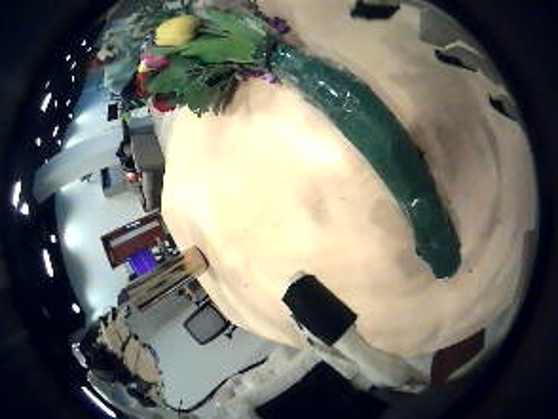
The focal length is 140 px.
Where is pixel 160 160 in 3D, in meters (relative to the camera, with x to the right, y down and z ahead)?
(-2.107, -0.880, 1.999)

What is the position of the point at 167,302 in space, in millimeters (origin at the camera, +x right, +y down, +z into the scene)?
(-1758, 1486, 1637)

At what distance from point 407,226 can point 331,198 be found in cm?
8.6

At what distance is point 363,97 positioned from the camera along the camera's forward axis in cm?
7.0

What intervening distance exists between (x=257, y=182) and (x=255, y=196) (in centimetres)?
2.1

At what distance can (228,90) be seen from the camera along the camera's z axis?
16.7 centimetres

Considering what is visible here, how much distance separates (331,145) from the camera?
0.130 meters

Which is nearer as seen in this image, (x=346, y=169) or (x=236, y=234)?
(x=346, y=169)

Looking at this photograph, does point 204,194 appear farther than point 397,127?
Yes

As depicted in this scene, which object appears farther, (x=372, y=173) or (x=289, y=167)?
(x=289, y=167)

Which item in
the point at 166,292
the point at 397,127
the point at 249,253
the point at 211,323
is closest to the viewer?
the point at 397,127

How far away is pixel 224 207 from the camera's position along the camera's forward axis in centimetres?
26.6

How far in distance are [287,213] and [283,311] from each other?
25.8 cm

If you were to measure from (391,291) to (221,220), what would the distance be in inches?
12.61

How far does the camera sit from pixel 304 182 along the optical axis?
0.161 m

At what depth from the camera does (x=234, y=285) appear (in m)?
0.386

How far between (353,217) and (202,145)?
283mm

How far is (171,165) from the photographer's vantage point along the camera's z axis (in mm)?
364

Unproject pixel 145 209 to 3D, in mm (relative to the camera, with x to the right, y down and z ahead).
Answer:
(-3194, 2, 2615)

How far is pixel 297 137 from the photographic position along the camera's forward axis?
0.146 metres

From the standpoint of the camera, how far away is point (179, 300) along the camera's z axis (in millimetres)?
1789

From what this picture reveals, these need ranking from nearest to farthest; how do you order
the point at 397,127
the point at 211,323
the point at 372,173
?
the point at 397,127 < the point at 372,173 < the point at 211,323

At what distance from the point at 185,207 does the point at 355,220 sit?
17.71 inches
